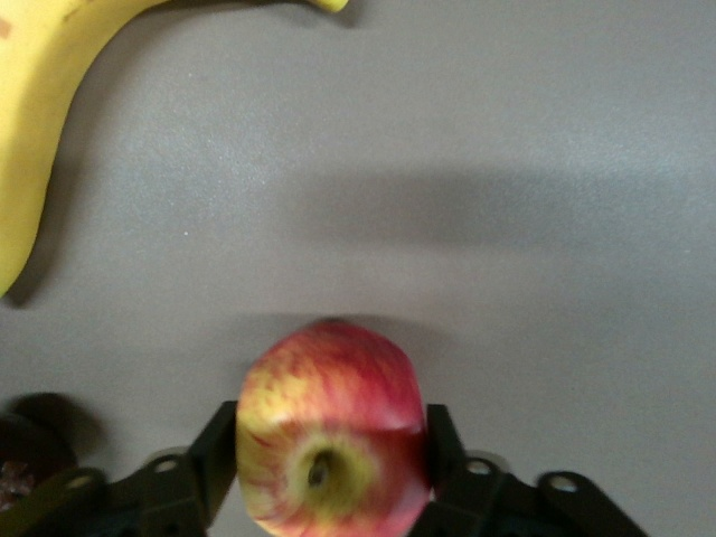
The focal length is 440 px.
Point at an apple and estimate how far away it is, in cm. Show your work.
Pixel: (331, 439)
Edges: (236, 428), (425, 428)
Apparent span = 425 − 236 = 189 px
Actual span ≈ 6.0 cm
Depth = focal length × actual span ÷ apparent span = 440 × 6.0 ÷ 189 = 14.0 cm
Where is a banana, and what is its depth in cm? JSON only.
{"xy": [50, 38], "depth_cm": 13.6}
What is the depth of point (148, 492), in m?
0.101
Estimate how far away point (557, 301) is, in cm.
18.4
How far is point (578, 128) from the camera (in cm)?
17.1
